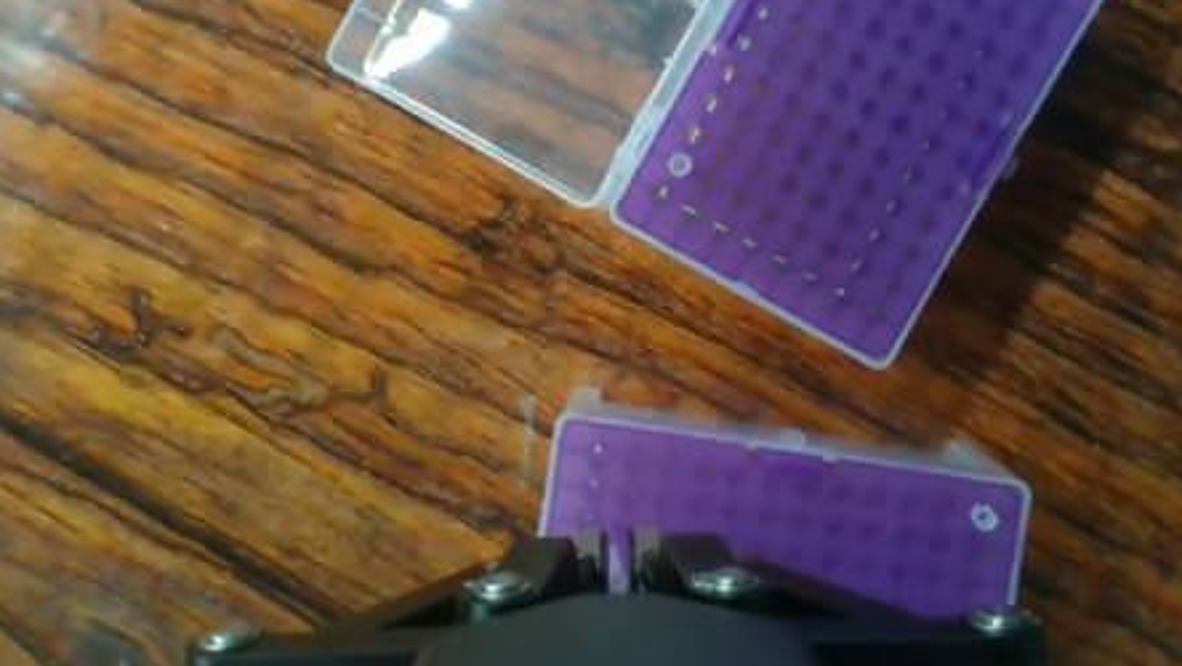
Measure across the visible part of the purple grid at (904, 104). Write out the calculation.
Actual size ≈ 7.8 cm
Endpoints: (733, 8), (1007, 162)
Size in pixels = √((1007 - 733)² + (162 - 8)²) = 314 px
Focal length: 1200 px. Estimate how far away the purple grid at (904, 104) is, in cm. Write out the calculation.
Distance = focal length × actual size / size in pixels = 1200 × 7.8 / 314 = 29.8 cm
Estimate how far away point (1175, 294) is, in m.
0.348
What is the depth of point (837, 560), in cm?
31.2
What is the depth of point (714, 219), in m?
0.304
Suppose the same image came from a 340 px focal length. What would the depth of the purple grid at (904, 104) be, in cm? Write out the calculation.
Distance = focal length × actual size / size in pixels = 340 × 7.8 / 314 = 8.4 cm
